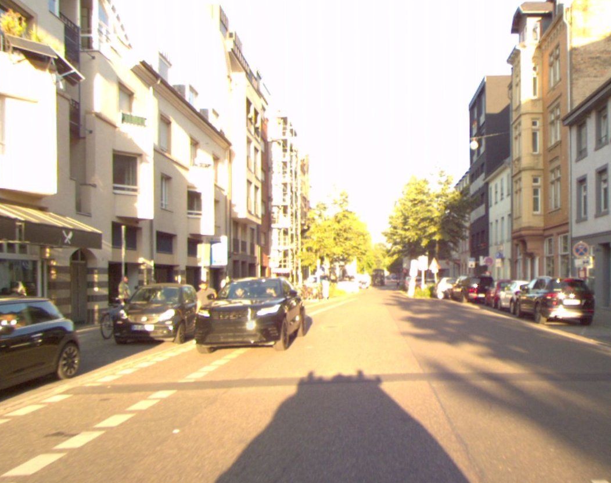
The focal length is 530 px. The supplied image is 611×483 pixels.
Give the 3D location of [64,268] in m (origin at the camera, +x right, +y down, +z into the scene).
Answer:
(-7.41, 0.91, 17.94)

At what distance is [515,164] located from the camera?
32899 millimetres

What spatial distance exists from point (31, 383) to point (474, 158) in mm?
51962

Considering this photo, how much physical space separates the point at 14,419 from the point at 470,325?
13568 mm

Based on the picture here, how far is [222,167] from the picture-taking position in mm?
35250

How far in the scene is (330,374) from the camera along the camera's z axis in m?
9.07

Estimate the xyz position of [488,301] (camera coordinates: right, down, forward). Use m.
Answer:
(10.09, 3.25, 27.59)

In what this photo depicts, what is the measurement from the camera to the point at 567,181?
26.7 m

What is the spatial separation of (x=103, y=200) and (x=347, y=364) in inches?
535

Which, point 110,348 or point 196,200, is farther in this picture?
point 196,200

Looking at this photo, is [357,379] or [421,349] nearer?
[357,379]

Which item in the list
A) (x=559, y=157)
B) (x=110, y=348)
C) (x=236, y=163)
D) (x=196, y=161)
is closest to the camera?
(x=110, y=348)

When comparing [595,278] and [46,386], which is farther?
[595,278]

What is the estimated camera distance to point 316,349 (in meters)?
12.3

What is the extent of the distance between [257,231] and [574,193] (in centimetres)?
2605

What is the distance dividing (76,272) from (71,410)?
14655 millimetres

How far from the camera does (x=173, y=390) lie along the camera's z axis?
8.52m

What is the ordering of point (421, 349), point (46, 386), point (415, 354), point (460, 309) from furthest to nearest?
point (460, 309) > point (421, 349) > point (415, 354) > point (46, 386)

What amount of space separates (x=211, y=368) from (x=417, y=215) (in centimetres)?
3440

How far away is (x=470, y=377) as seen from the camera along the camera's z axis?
8.22 metres

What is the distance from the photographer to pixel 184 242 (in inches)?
1119

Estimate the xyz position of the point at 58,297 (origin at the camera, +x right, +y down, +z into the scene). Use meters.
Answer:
(-7.40, 1.80, 17.49)

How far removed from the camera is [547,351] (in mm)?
11004
